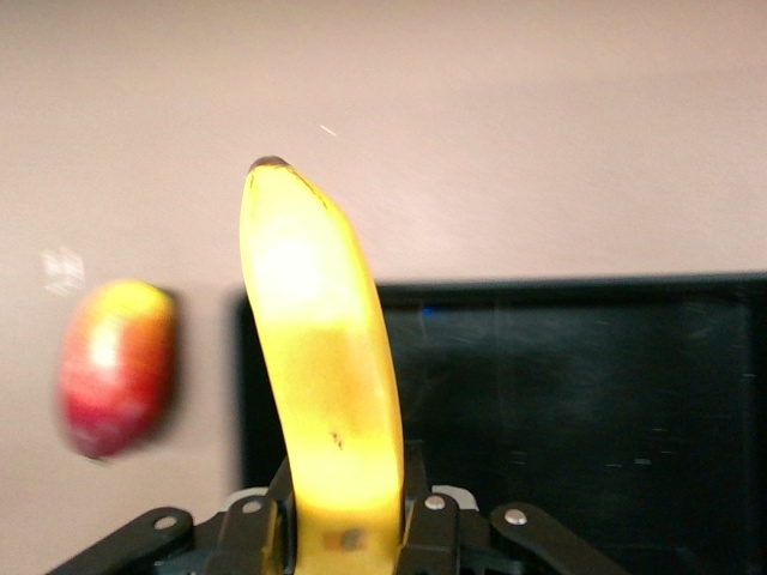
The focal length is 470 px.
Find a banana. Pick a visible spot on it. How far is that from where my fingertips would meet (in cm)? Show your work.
Where the fingertips would meet: pixel (358, 468), depth ≈ 16.4 cm
Banana: pixel (313, 296), depth ≈ 11.3 cm
Forward = object depth - fingertip depth = 11.3 - 16.4 = -5.1 cm
Right of the fingertips ≈ -0.8 cm
Down from the fingertips ≈ -6.1 cm
Straight-line distance = sqrt(forward^2 + right^2 + down^2) = sqrt((-5.1)^2 + (-0.8)^2 + (-6.1)^2) = 8.0 cm
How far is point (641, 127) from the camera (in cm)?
30.9
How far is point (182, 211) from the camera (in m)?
0.339
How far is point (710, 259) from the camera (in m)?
0.304
